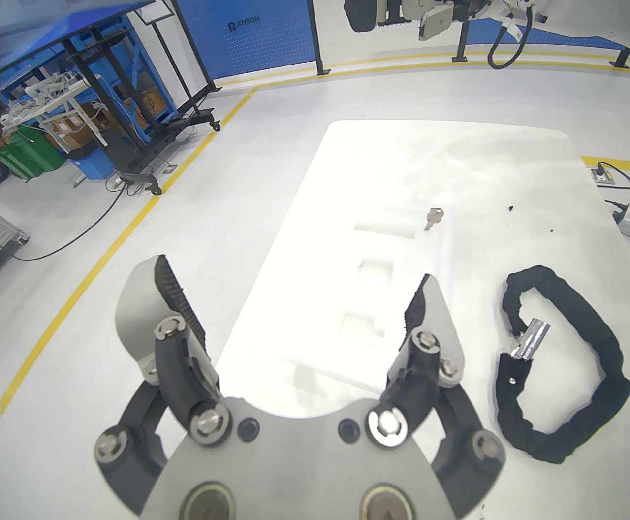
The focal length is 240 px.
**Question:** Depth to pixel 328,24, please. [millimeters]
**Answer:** 2316

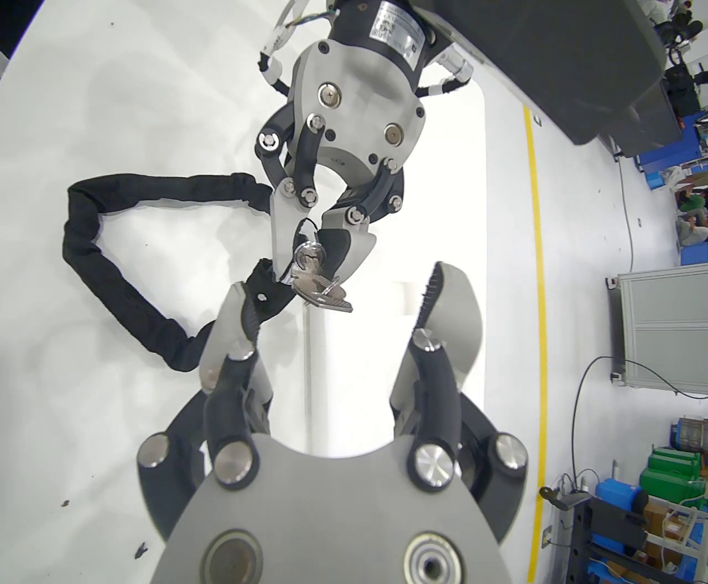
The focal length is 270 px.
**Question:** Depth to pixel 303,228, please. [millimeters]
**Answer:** 151

